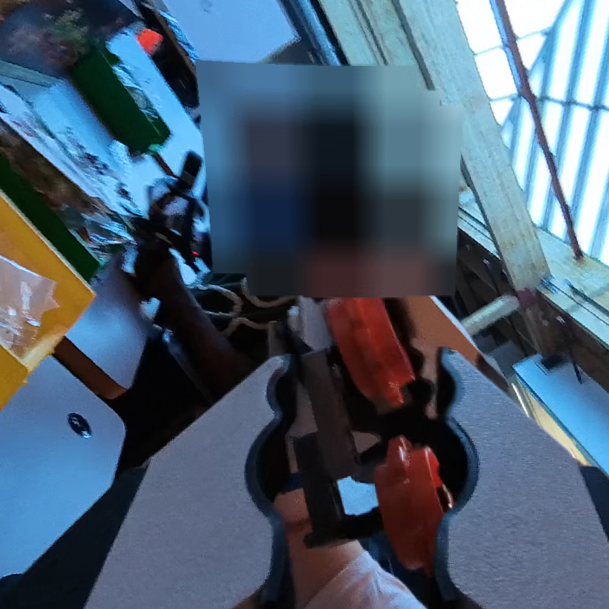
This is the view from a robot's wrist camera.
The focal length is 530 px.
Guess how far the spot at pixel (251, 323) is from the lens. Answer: Approximately 111.9 cm
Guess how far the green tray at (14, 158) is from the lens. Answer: Approximately 74.0 cm
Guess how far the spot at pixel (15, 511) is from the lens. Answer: Approximately 49.9 cm
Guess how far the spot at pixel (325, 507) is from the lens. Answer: Approximately 15.6 cm
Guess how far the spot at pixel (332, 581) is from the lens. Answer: Approximately 58.3 cm
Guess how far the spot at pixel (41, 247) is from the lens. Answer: Approximately 65.3 cm
